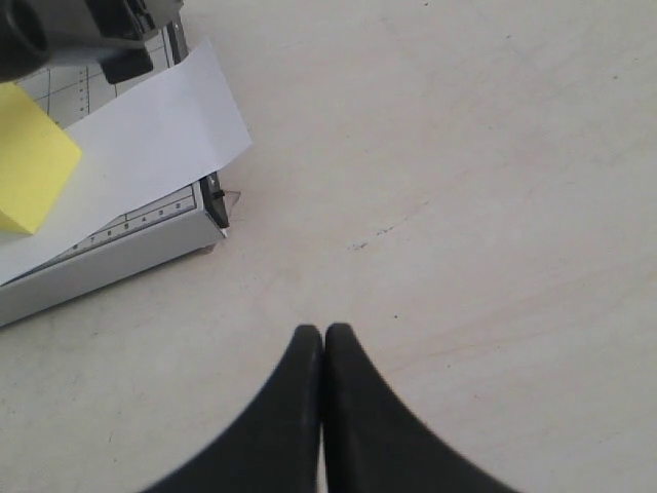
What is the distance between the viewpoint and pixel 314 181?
31.1 cm

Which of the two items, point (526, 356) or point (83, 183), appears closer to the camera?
point (526, 356)

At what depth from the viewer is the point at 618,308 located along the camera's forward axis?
0.231 metres

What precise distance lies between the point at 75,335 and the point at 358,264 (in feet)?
0.550

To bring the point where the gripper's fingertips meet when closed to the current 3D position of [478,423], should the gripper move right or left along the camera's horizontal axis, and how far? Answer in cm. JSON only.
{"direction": "right", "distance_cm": 6.7}

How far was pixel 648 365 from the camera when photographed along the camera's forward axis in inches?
8.51

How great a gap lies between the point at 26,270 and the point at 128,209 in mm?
62

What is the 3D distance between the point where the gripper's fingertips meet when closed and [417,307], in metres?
0.141

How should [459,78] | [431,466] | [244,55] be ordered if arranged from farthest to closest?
[244,55] → [459,78] → [431,466]

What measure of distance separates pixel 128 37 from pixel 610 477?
253 mm

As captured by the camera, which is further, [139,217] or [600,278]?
[139,217]

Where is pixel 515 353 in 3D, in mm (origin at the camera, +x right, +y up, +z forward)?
(87, -61, 231)

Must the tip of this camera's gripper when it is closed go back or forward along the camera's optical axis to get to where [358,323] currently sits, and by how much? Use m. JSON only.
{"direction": "forward", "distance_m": 0.135}

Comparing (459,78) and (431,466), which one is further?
(459,78)

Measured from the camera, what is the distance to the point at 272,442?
0.234ft

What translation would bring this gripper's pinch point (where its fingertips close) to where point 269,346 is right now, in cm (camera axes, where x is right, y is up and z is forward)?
(-2.8, -3.2, 14.0)

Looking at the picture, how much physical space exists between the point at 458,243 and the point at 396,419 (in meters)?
0.198

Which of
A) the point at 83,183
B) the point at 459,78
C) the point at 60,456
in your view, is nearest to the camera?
the point at 60,456

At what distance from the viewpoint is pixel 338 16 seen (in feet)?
1.278

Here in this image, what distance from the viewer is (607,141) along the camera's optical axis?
278 millimetres

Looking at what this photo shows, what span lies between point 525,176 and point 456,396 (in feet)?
0.410

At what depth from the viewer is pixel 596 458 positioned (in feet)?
0.666

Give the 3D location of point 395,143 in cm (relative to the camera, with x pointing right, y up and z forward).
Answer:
(4.4, 4.6, 31.1)

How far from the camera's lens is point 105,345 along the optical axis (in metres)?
0.285

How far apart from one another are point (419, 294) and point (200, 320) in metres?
0.119

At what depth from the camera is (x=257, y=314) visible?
10.71 inches

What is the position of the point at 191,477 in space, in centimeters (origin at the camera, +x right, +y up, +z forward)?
(-1.6, -3.1, 6.2)
